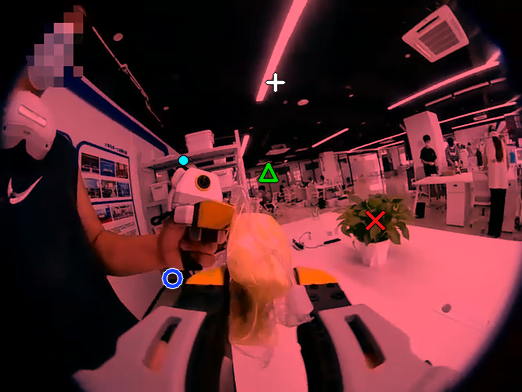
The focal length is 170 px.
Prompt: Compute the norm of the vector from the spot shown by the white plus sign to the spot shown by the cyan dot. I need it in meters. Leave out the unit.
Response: 1.91

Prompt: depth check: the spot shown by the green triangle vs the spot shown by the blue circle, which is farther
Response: spot shown by the green triangle

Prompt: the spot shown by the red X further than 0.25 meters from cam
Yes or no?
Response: Yes

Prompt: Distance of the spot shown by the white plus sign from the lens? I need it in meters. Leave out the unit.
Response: 2.42

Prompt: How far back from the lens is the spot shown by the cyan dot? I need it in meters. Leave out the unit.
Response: 2.30

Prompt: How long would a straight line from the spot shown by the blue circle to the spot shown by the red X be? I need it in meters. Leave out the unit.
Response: 2.63

